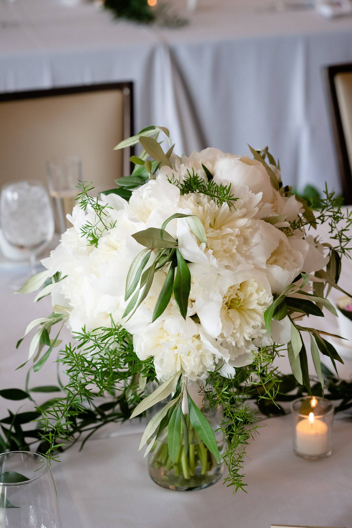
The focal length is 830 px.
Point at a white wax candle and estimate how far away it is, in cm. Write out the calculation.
Pixel: (311, 436)
Opposite edges: (309, 413), (313, 454)
Span in pixels = √((313 − 309)² + (454 − 413)²) = 41 px
True span ≈ 5.4 cm
Depth = focal length × true span / span in pixels = 830 × 5.4 / 41 = 109.3 cm
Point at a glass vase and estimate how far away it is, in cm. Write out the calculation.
Pixel: (187, 459)
Opposite edges: (156, 483), (220, 430)
Span in pixels = √((220 − 156)² + (483 − 430)²) = 83 px
True span ≈ 10.5 cm
Depth = focal length × true span / span in pixels = 830 × 10.5 / 83 = 105.0 cm
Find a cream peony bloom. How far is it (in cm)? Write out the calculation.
Pixel: (178, 347)
Opposite edges: (134, 334), (226, 357)
Span in pixels = √((226 − 134)² + (357 − 334)²) = 95 px
True span ≈ 10.5 cm
Depth = focal length × true span / span in pixels = 830 × 10.5 / 95 = 91.7 cm
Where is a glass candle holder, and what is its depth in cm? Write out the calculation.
Pixel: (312, 427)
Opposite edges: (311, 396), (313, 460)
Span in pixels = √((313 − 311)² + (460 − 396)²) = 64 px
True span ≈ 8.4 cm
Depth = focal length × true span / span in pixels = 830 × 8.4 / 64 = 108.9 cm
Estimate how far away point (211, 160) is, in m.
0.989
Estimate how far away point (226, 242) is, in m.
0.887
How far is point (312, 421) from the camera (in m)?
1.067
